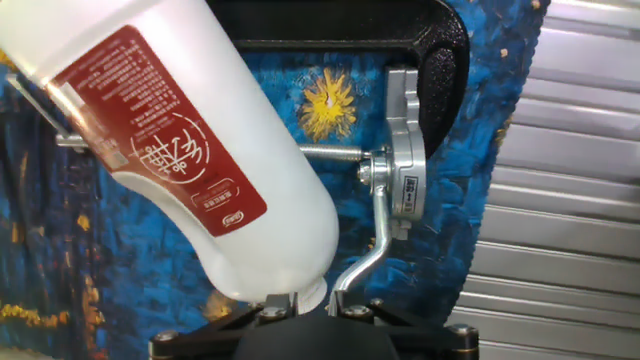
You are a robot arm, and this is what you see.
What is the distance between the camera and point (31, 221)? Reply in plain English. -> From the viewpoint of this photo, point (31, 221) is 42.3 centimeters away.
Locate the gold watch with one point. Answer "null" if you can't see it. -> null
